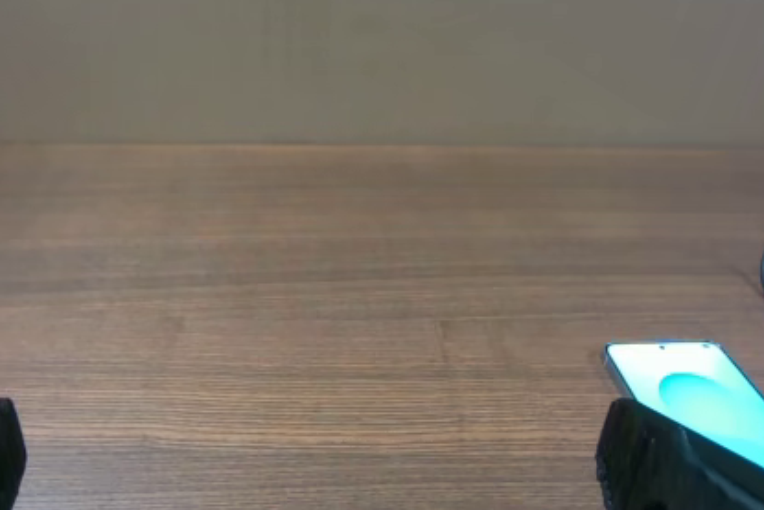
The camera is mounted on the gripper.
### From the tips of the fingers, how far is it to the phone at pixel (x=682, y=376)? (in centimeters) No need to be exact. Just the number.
32

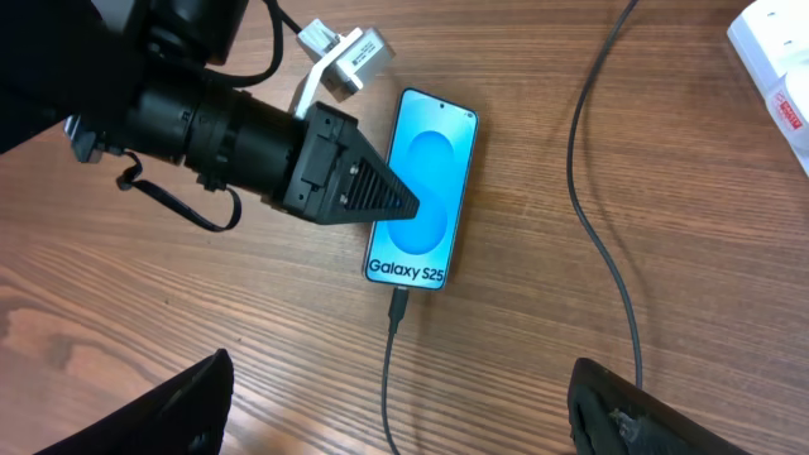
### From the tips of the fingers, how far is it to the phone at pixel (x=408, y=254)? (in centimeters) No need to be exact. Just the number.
22

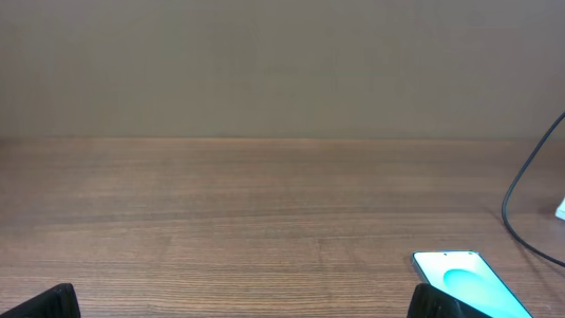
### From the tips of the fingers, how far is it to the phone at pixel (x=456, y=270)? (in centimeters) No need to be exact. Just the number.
32

